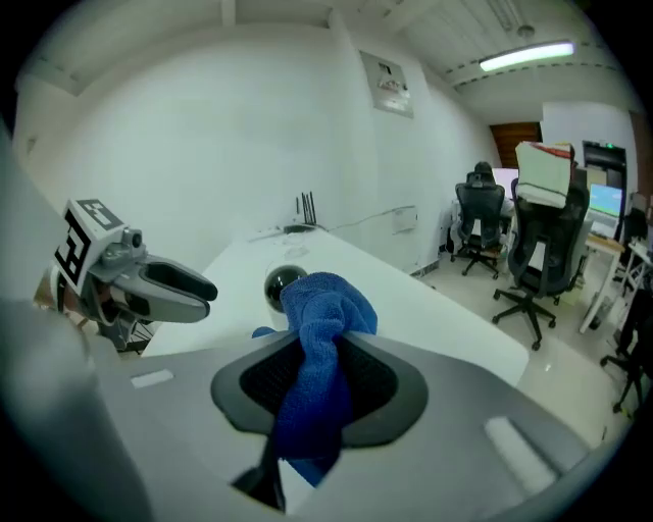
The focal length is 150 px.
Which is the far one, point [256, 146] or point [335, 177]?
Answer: Point [335, 177].
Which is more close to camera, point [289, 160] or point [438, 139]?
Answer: Point [289, 160].
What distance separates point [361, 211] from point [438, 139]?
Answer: 120.9 cm.
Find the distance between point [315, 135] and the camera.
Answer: 94.4 cm.
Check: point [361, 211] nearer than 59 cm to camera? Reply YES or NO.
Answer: NO.
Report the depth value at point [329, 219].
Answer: 114.8 cm.
